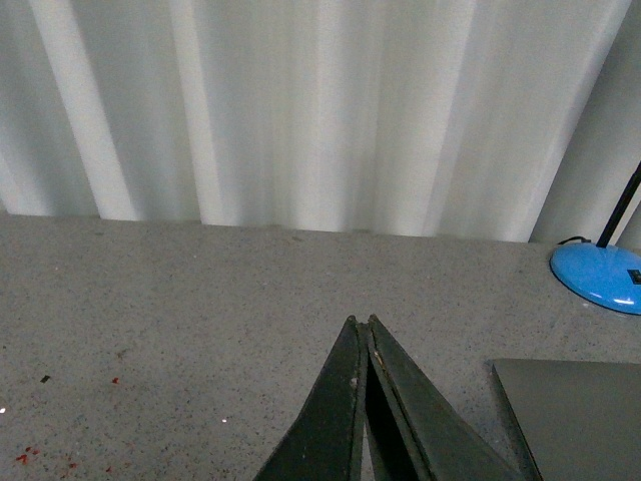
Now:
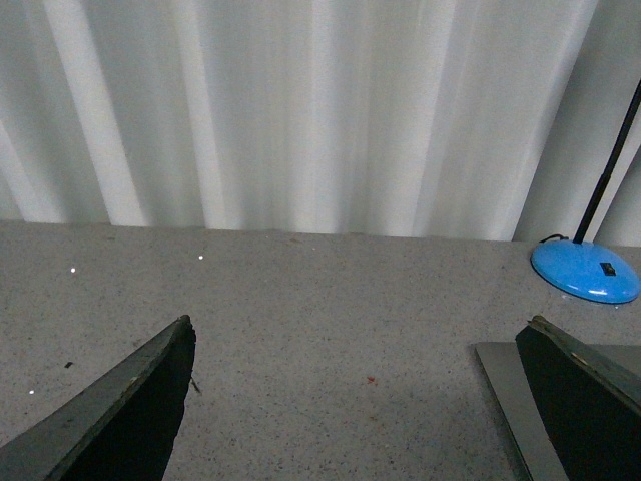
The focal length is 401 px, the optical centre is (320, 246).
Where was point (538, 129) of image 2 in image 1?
[564, 123]
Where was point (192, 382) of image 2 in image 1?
[181, 401]
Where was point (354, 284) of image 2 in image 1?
[359, 288]
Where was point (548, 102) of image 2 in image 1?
[577, 93]
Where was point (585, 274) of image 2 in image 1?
[609, 281]
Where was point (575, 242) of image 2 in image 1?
[599, 245]
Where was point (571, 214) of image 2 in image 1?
[595, 215]
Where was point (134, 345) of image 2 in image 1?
[119, 356]
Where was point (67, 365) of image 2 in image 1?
[44, 379]
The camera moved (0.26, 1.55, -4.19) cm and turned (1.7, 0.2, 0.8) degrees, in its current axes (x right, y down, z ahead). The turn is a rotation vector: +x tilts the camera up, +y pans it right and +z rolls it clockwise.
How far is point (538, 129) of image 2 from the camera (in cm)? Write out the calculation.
Same point in image 1: (564, 123)
Lens distortion: small
With the camera's turn undone = (564, 123) rotated by (-1.7, -0.2, -0.8) degrees = (558, 133)
Parallax in x = 558 - 538 = 20 px
Pixels from centre = 558 - 320 = 238 px
Depth = (focal length × move right - pixels from centre × move ahead) / parallax = (401 × 0.26 - 238 × (-4.19)) / 20 = (104.26 - (-997.22)) / 20 = 1101.48 / 20 = 55.1 cm
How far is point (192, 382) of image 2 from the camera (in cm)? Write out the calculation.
Same point in image 1: (181, 401)
Lens distortion: small
With the camera's turn undone = (181, 401) rotated by (-1.7, -0.2, -0.8) degrees = (180, 417)
Parallax in y = 417 - 382 = 35 px
Pixels from centre = 417 - 246 = 171 px
Depth = (focal length × move down - pixels from centre × move ahead) / parallax = (401 × 1.55 - 171 × (-4.19)) / 35 = (621.55 - (-716.49)) / 35 = 1338.04 / 35 = 38.2 cm
